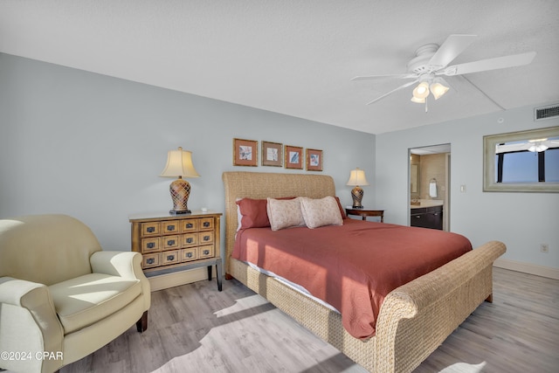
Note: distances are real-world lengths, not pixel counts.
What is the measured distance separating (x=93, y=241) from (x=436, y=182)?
7.03 m

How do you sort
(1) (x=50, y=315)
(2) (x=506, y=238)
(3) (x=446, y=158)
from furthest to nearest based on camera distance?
1. (3) (x=446, y=158)
2. (2) (x=506, y=238)
3. (1) (x=50, y=315)

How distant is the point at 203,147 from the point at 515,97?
4.02 m

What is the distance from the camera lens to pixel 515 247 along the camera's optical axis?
11.6ft

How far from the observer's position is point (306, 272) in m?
1.89

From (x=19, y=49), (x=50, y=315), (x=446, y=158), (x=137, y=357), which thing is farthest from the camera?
(x=446, y=158)

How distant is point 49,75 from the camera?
7.70 ft

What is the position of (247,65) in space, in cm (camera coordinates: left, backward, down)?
(30, -234, -115)

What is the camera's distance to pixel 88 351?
144 centimetres

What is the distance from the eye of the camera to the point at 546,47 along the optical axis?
199 centimetres

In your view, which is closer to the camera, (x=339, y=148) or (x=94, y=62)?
(x=94, y=62)

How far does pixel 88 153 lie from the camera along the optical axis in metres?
2.51

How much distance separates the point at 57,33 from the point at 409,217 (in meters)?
5.48

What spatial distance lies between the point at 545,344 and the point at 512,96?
2769 millimetres

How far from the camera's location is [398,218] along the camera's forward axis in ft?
16.1

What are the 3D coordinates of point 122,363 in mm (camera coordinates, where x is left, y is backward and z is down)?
(1057, -1647, 1196)

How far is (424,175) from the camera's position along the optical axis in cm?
657

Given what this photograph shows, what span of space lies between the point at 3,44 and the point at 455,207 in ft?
19.3

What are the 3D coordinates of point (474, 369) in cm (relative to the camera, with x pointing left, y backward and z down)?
(-130, -163, 122)

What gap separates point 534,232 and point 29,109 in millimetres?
6100

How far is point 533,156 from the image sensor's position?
341 cm

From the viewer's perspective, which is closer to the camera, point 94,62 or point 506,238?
point 94,62

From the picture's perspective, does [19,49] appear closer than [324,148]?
Yes
